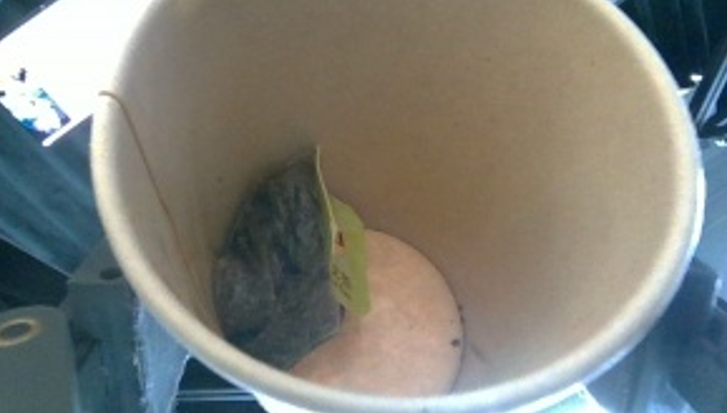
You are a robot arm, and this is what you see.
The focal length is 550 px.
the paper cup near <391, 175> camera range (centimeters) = 13.6
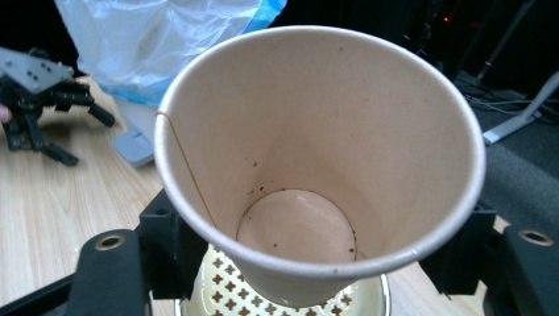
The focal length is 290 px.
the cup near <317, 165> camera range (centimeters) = 14.0
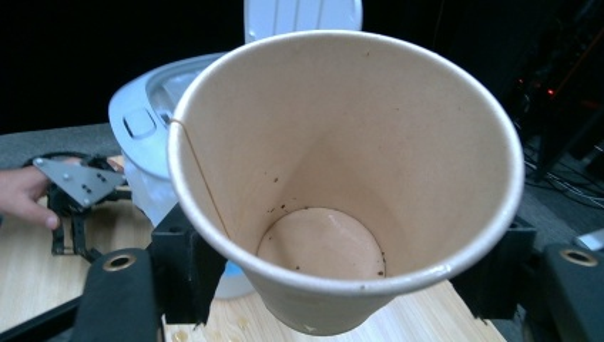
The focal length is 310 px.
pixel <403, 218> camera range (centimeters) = 11.3
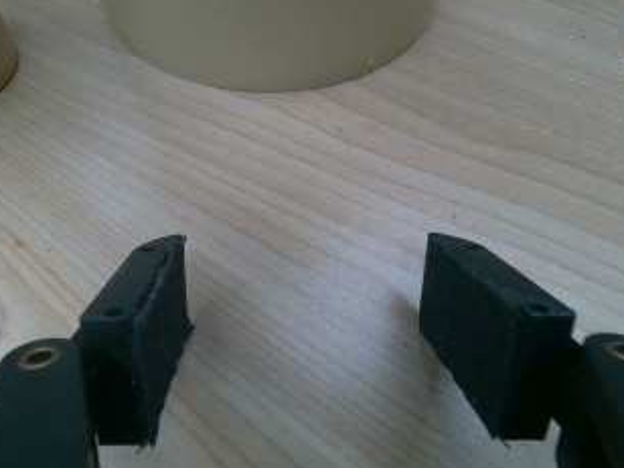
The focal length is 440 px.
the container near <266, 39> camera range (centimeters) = 13.3
